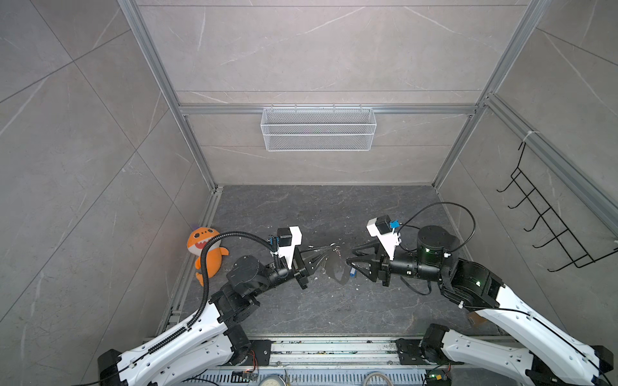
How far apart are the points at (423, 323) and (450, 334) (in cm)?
18.5
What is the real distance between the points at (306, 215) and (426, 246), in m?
0.715
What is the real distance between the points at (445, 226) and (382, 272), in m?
0.734
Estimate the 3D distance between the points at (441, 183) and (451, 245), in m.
0.930
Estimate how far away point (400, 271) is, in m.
0.507
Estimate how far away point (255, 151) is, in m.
1.119
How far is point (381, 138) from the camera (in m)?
1.041
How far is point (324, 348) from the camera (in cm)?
76.6
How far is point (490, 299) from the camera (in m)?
0.419
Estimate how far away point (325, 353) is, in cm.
76.2
